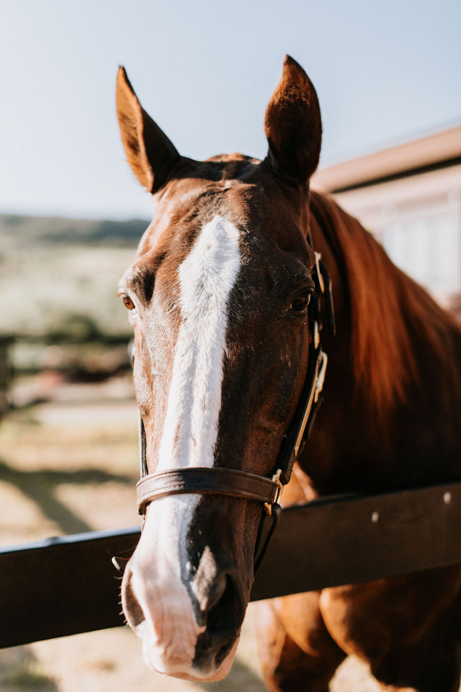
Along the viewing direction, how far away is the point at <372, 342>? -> Approximately 108cm.
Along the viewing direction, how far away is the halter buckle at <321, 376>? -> Approximately 90cm.
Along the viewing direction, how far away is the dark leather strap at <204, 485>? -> Approximately 68cm.
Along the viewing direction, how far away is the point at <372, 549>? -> Approximately 97cm.
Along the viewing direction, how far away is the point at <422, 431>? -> Approximately 112cm.
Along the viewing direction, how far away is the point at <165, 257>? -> Approximately 82cm.
